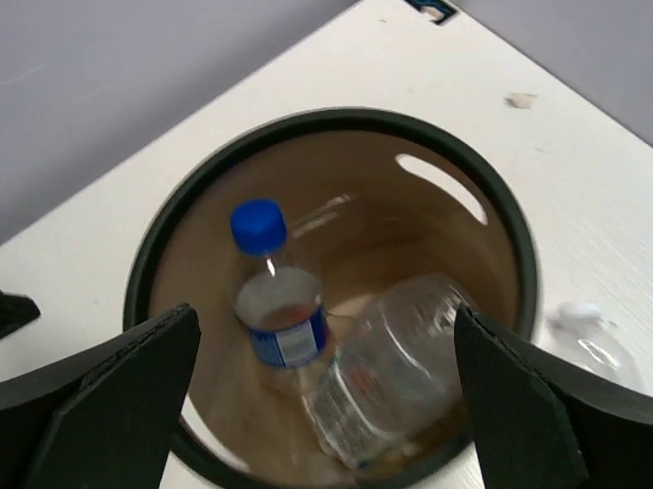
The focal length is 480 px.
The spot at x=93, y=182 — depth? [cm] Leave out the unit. 61.7
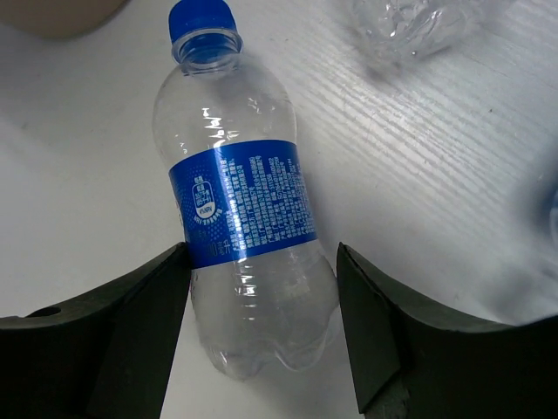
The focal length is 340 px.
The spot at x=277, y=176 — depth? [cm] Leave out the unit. 13.4
